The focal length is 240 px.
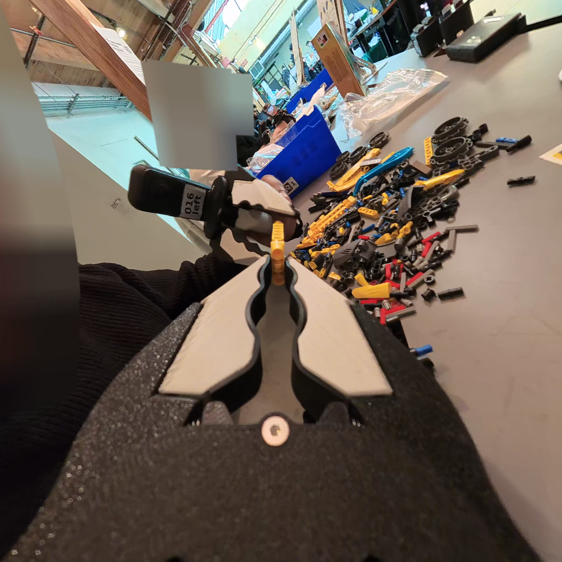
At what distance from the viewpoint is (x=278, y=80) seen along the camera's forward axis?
16.377 ft

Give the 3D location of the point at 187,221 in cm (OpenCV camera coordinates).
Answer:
(-92.5, -58.9, 233.1)

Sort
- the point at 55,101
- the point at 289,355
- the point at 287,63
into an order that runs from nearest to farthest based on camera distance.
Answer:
the point at 289,355
the point at 55,101
the point at 287,63

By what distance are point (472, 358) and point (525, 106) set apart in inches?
11.30

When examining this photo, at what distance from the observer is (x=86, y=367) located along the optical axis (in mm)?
266

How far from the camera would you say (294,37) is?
1.847 meters

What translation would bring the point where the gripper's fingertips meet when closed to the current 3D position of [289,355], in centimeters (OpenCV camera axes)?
(1.0, 9.6, 10.7)

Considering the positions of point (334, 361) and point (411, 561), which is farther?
point (334, 361)

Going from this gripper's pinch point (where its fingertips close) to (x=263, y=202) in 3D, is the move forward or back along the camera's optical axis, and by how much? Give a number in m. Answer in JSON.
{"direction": "forward", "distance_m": 0.048}

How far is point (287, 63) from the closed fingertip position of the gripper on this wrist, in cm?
650.5

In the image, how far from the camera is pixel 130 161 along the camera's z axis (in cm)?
410.8

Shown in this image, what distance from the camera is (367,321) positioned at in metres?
0.087

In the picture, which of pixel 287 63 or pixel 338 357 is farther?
pixel 287 63

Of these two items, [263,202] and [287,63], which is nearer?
[263,202]

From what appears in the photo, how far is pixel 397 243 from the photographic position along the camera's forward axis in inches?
9.02

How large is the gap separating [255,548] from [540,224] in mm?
242

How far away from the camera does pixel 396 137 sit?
407mm

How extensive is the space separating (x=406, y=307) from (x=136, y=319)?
13.70 inches

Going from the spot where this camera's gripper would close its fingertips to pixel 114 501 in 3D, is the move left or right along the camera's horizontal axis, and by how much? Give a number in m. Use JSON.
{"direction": "left", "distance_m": 0.030}

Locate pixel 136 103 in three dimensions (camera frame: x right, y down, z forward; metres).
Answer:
(-1.011, -1.240, 1.648)

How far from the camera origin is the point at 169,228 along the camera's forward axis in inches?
145.45

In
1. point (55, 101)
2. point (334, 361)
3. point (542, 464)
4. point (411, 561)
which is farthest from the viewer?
point (55, 101)

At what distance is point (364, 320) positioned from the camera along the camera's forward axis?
0.088 m

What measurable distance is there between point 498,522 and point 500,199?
0.794ft

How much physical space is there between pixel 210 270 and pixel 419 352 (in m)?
0.386

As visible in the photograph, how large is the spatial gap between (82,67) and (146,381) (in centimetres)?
566.9

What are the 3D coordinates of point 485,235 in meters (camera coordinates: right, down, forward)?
(0.165, -0.036, 0.190)
